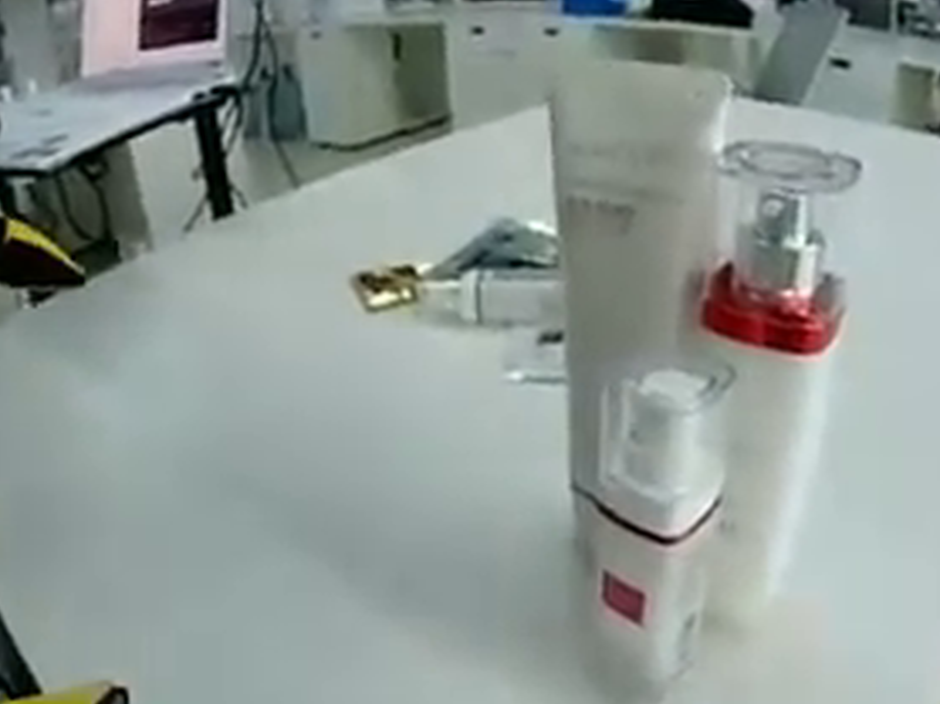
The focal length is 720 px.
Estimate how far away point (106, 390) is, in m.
0.41
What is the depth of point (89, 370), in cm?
43.0
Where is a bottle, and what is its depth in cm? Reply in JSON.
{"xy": [661, 492], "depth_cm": 17.7}
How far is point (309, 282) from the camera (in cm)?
52.7
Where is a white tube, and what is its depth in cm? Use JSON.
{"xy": [637, 130], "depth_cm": 19.3}
